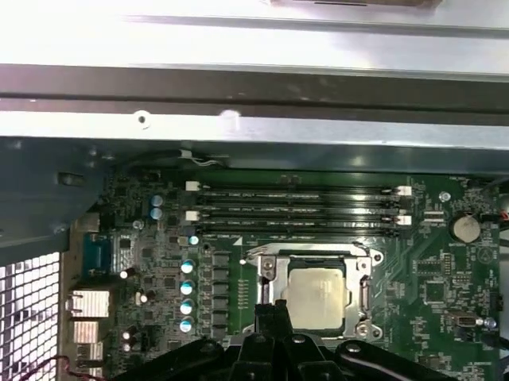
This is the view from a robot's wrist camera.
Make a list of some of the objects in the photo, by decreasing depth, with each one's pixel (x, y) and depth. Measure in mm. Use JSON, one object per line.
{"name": "green motherboard", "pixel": [408, 264], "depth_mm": 234}
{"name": "black RAM slot", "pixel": [296, 195], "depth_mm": 231}
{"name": "black RAM slot", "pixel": [212, 209], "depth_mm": 227}
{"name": "black RAM slot", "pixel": [205, 219], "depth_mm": 225}
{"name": "metal CPU socket bracket", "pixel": [273, 261], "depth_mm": 223}
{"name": "blue-topped capacitor", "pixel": [193, 240], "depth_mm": 221}
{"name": "blue-topped capacitor", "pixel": [157, 201], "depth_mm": 220}
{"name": "blue-topped capacitor", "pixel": [187, 267], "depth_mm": 220}
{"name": "blue-topped capacitor", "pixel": [157, 213], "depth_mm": 220}
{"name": "blue-topped capacitor", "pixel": [187, 288], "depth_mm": 219}
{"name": "blue-topped capacitor", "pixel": [185, 325], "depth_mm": 219}
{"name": "blue-topped capacitor", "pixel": [187, 305], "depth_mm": 219}
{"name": "white cable connector", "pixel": [184, 154], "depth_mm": 185}

